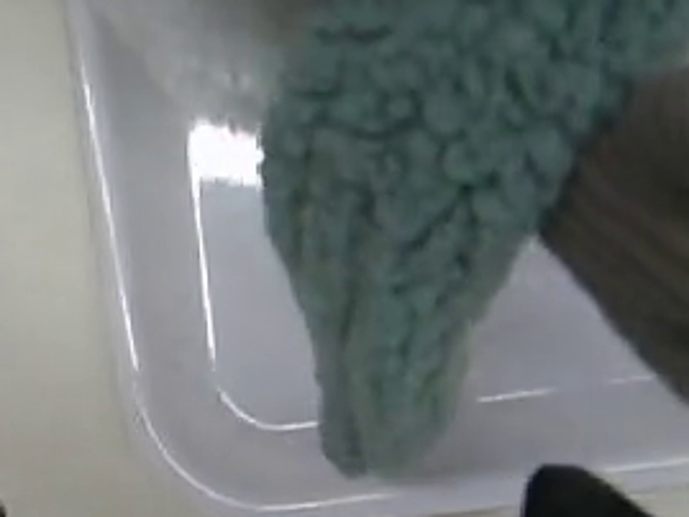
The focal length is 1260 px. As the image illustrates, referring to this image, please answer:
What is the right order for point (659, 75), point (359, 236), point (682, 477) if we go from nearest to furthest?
1. point (659, 75)
2. point (359, 236)
3. point (682, 477)

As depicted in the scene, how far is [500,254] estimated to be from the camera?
14.6 cm

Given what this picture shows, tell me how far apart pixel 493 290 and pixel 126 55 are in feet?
0.447

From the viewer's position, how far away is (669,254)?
0.131 metres

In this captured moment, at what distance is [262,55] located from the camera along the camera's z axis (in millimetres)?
167

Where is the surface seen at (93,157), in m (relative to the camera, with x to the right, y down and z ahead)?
(-0.053, -0.022, 0.264)

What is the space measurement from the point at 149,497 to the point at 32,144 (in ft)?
0.262

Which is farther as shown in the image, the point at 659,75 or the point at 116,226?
the point at 116,226

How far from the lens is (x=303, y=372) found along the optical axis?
256mm

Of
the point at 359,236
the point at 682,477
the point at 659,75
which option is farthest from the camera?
the point at 682,477

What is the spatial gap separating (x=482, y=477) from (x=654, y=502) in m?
0.032

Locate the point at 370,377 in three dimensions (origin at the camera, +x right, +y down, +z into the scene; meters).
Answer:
(0.003, 0.016, 0.167)

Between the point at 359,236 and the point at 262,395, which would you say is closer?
the point at 359,236

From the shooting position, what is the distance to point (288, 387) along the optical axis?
256 millimetres

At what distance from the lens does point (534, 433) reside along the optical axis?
0.250m

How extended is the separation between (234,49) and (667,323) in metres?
0.069

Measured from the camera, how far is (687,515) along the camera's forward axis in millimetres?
249

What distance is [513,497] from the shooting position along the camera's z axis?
24.8 centimetres

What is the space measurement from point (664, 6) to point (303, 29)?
4.3cm

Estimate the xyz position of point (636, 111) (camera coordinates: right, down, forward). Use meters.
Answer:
(0.028, -0.014, 0.129)

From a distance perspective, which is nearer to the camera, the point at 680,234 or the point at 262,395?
the point at 680,234

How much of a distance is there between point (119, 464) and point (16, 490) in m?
0.023

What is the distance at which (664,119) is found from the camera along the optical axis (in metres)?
0.125
